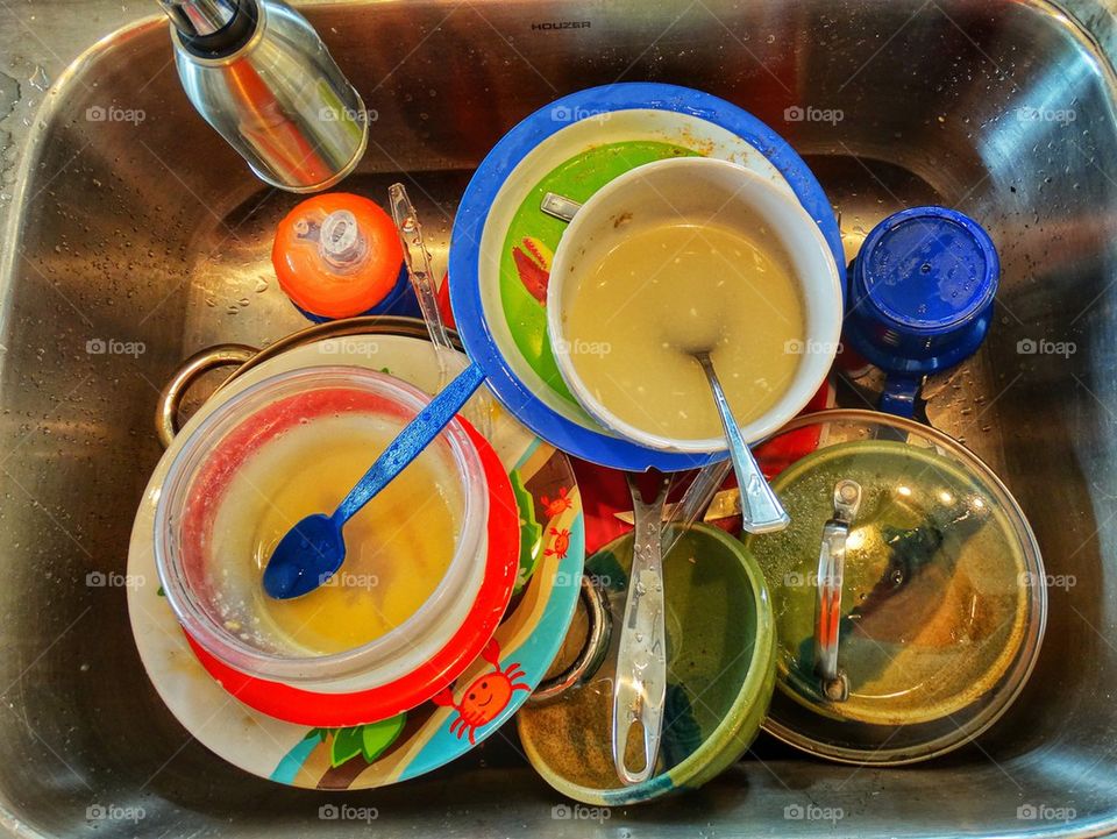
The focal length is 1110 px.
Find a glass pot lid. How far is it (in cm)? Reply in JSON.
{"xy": [894, 589], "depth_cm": 65.0}
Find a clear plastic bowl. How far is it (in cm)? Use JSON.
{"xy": [241, 604], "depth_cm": 56.7}
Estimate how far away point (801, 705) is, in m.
0.65
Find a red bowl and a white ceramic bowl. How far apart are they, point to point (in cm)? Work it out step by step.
Red bowl: at (432, 668), depth ≈ 53.6 cm
White ceramic bowl: at (719, 208), depth ≈ 55.2 cm
Gap across the image ≈ 26.7 cm
Depth gap = 55.2 - 53.6 = 1.6 cm
Distance = sqrt(gap across the image^2 + depth gap^2) = sqrt(26.7^2 + 1.6^2) = 26.7 cm
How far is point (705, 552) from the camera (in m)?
0.63
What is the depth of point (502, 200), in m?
0.59
